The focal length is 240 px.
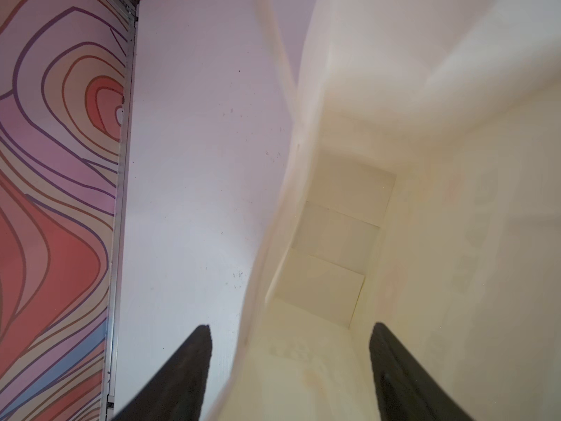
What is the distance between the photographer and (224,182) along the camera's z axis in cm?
35.9

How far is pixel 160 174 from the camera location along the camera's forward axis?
1.235 ft

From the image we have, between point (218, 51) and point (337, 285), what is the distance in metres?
0.378

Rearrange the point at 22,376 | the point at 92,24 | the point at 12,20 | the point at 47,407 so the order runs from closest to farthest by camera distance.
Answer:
the point at 12,20
the point at 22,376
the point at 47,407
the point at 92,24

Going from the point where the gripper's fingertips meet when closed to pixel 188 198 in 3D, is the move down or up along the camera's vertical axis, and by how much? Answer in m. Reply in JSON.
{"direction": "up", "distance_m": 0.068}

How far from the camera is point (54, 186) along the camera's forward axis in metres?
0.340

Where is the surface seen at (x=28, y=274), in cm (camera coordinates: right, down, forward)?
(-32.9, 7.8, 31.7)

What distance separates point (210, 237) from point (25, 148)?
0.252 meters

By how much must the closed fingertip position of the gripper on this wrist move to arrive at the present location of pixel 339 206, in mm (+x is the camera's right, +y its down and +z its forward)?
(82, -55, 234)

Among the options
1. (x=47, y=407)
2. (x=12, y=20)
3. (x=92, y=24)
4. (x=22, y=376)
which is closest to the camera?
(x=12, y=20)

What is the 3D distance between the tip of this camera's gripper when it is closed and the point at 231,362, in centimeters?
30.1

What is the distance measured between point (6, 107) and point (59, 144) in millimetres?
63

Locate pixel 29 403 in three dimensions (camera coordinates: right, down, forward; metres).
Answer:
(-0.334, 0.241, 0.326)

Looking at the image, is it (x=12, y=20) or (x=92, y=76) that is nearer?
(x=12, y=20)

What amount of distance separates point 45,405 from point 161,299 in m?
0.197

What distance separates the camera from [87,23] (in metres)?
0.374

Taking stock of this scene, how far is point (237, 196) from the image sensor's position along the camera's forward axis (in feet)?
1.162

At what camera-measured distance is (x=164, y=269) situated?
1.207 ft

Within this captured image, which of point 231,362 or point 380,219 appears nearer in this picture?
point 380,219

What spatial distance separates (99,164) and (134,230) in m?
0.130

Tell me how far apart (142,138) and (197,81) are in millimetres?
123

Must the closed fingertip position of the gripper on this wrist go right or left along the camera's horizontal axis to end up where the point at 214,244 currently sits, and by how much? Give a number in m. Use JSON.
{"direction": "left", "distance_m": 0.101}

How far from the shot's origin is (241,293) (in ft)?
1.136

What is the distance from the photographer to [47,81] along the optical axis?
32.7 cm

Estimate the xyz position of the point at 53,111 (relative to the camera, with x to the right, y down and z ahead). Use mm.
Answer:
(-318, -130, 336)

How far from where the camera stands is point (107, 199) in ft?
1.381

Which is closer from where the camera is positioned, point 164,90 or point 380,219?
point 380,219
